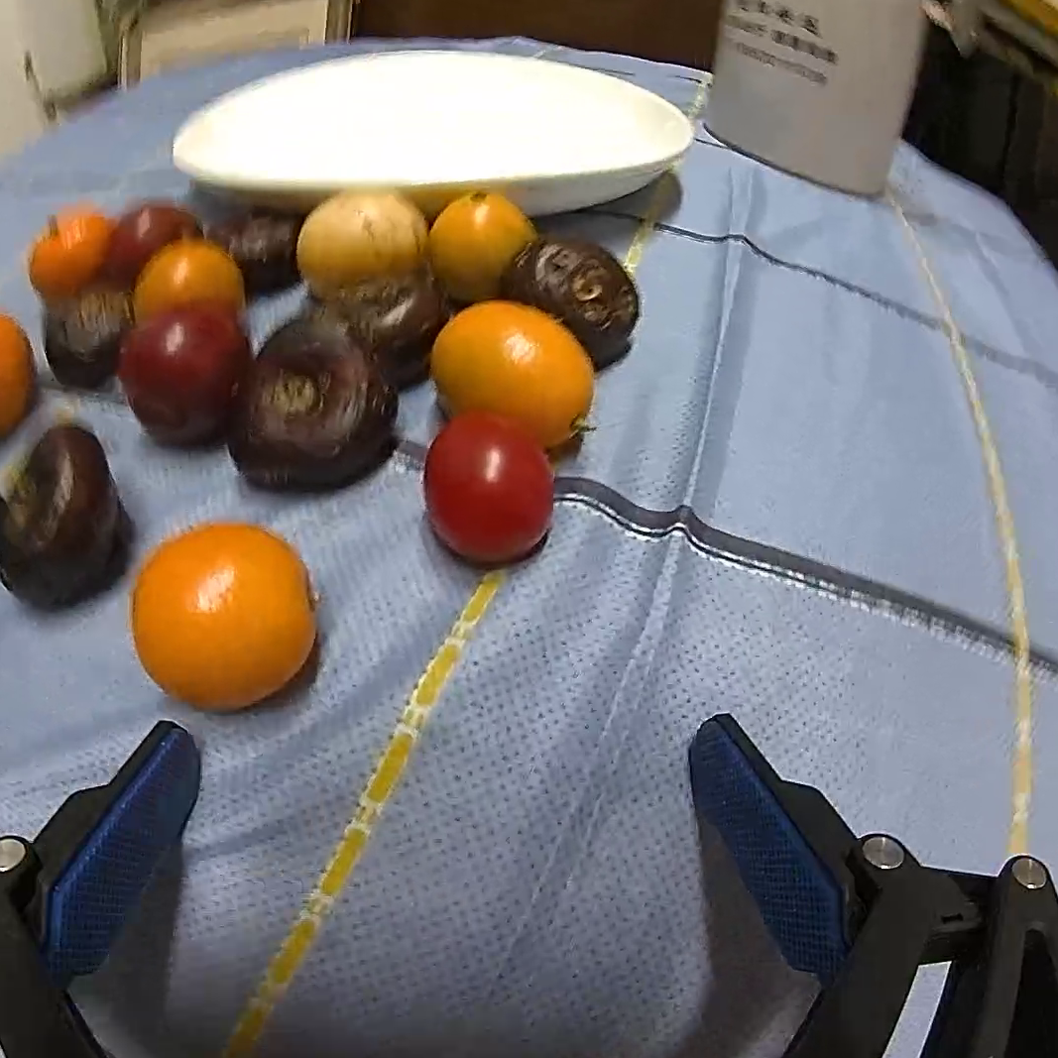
[request] Would panning the wrist camera slightly right bring the orange at (222,614) nearer the image centre?
[reply] no
[request] As the camera sees it, on which side, left or right, is the red tomato at (488,488) free to be touched without a sideways swipe also catching the orange at (222,614)?
[reply] right
